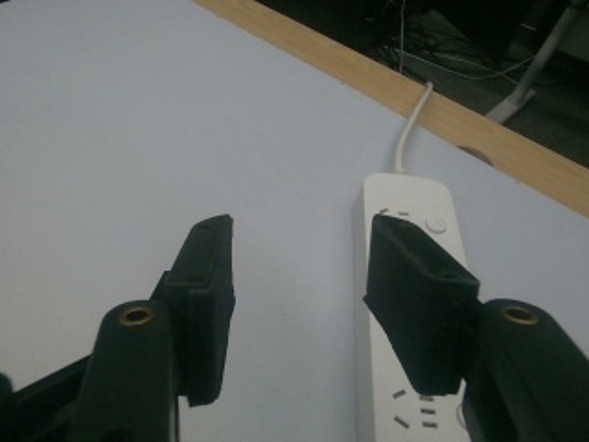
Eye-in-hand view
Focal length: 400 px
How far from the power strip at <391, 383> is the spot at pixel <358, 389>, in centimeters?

My estimate is 2.8 cm.

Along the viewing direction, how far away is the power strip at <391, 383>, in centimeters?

Somewhere near 21.6 cm.

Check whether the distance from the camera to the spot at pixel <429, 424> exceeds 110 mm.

Yes

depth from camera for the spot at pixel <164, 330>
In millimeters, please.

Depth: 62 mm.

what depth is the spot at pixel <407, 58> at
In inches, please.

It's roughly 69.6 in from the lens.

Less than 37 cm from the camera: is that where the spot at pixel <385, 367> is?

Yes

